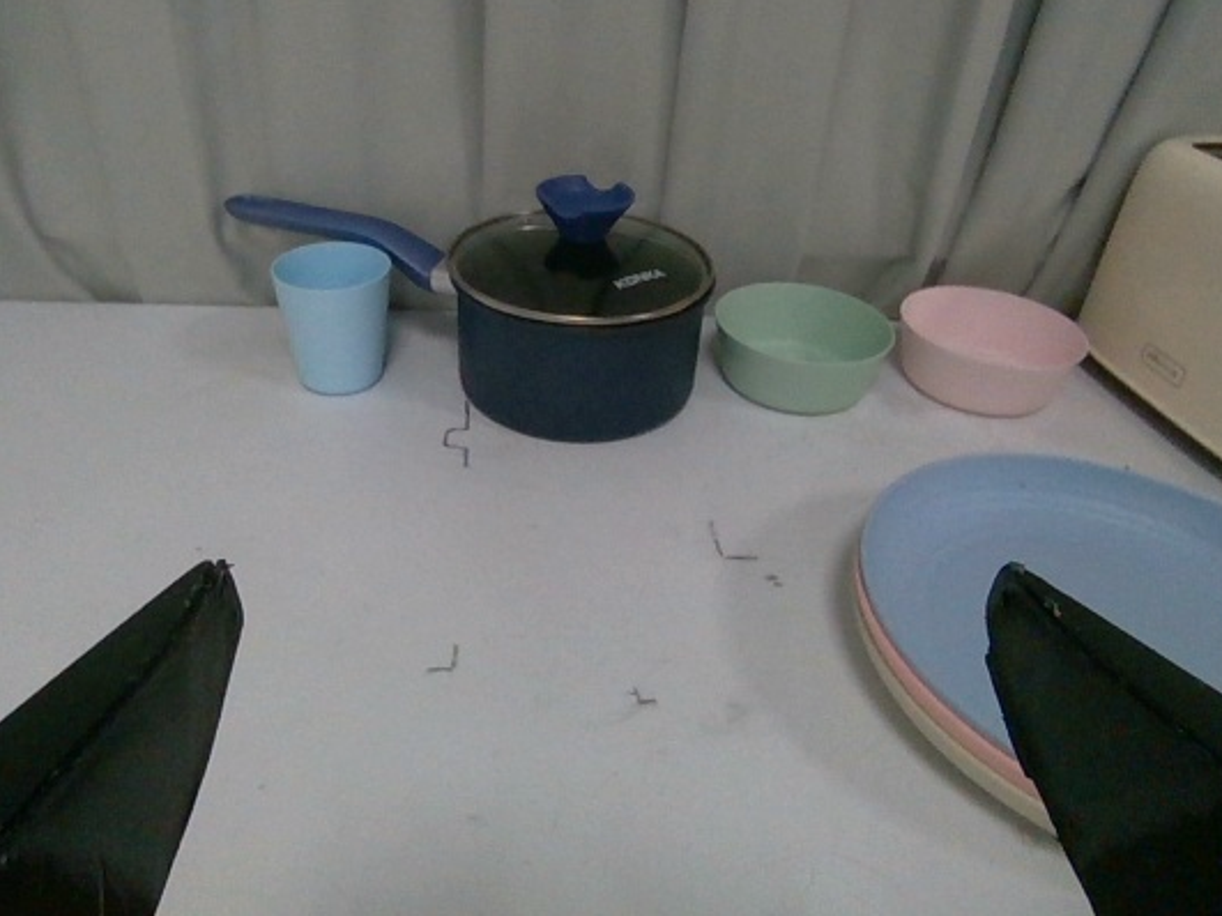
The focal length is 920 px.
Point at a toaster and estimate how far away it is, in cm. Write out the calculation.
Pixel: (1163, 316)
Edges: (1163, 143), (1163, 415)
Size in the image = 415 - 143 = 272 px
True size ≈ 18.0 cm
Distance = focal length * true size / size in the image = 920 * 18.0 / 272 = 60.9 cm
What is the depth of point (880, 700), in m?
0.407
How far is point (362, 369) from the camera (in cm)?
61.6
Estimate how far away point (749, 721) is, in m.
0.397
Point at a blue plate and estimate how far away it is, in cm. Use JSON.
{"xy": [1133, 546], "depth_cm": 47.4}
